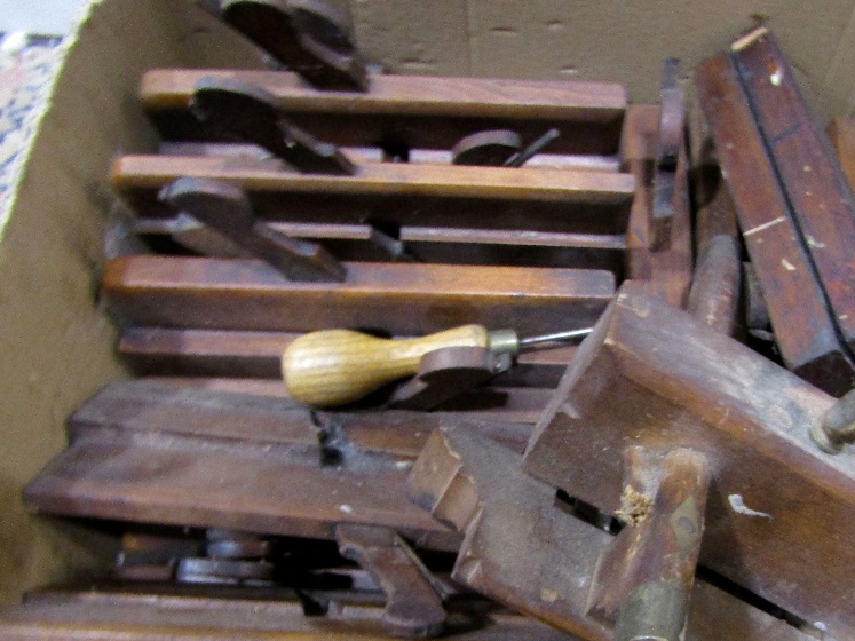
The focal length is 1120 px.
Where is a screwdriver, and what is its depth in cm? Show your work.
Pixel: (384, 358)
Opposite edges: (283, 374), (590, 329)
Span in the image = √((590 - 283)² + (374 - 329)²) = 310 px
Physical span ≈ 13.0 cm
Distance from the camera = focal length × physical span / span in the image = 1120 × 13.0 / 310 = 47.0 cm
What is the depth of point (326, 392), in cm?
47.0
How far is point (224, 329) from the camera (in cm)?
50.5
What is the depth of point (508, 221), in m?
0.499
